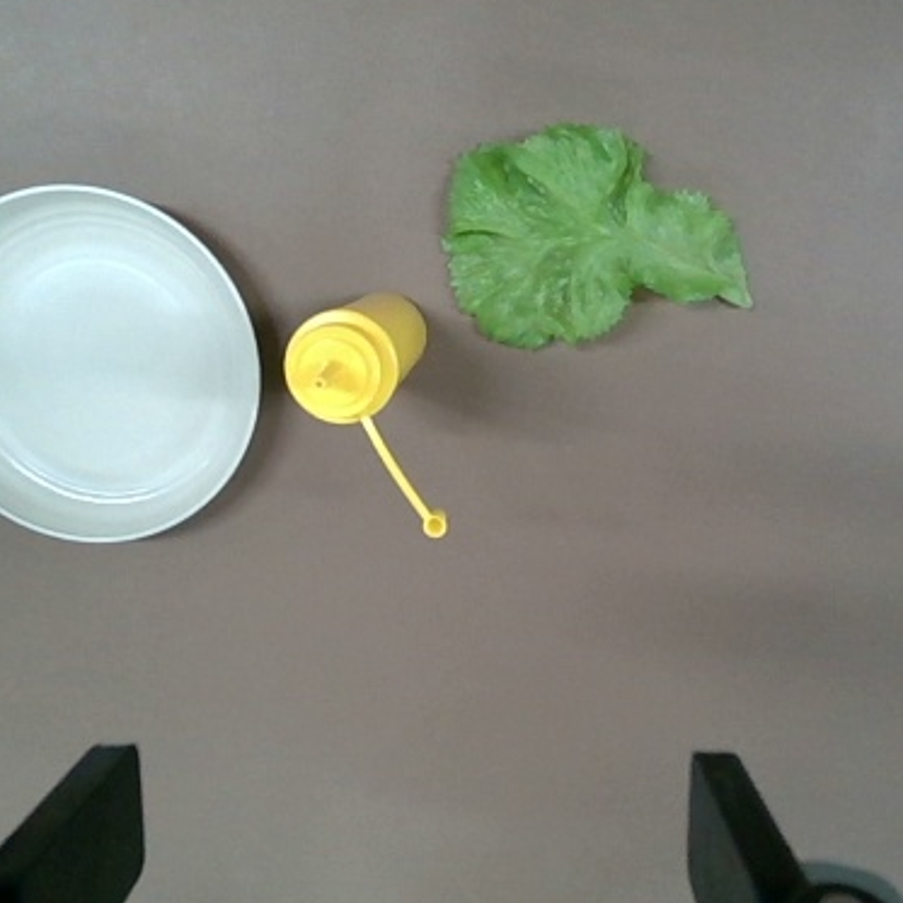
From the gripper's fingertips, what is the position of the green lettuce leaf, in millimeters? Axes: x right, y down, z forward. (49, -170, 332)
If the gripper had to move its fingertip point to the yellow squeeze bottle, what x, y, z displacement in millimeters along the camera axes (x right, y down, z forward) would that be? (-43, -91, 213)
